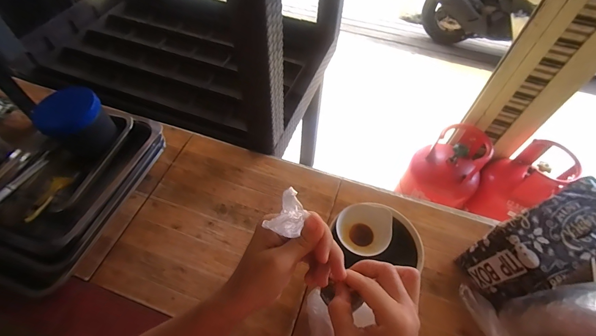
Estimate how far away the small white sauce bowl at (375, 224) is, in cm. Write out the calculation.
Edges: (335, 229), (392, 229)
Physical size ≈ 11.1 cm
Size in the image = 392 - 335 = 57 px
Focal length ≈ 310 px
Depth = focal length * physical size / size in the image = 310 * 11.1 / 57 = 60.4 cm
